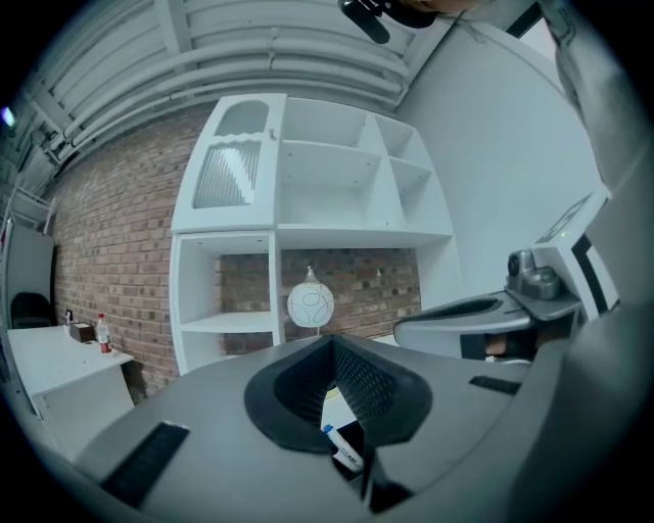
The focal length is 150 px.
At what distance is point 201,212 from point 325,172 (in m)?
0.496

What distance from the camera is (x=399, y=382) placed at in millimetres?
48

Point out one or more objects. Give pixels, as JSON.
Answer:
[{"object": "marker", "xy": [341, 445]}]

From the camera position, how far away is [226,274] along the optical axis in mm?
605

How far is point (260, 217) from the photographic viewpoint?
365 mm

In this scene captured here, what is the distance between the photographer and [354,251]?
759 millimetres

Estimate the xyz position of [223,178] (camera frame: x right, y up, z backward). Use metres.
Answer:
(-0.308, 0.232, -0.367)

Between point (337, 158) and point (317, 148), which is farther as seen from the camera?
point (337, 158)

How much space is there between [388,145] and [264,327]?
107.1 cm

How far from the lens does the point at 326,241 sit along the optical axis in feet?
1.798

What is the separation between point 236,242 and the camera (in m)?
0.413

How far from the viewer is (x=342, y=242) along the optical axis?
583 millimetres

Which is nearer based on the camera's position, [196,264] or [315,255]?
[196,264]

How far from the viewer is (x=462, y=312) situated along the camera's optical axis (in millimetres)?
117

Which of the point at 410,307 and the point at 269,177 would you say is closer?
the point at 269,177

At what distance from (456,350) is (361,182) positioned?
0.762 metres

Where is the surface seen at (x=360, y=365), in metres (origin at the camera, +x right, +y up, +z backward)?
(0.017, -0.059, -0.074)

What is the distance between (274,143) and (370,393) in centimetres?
59.0
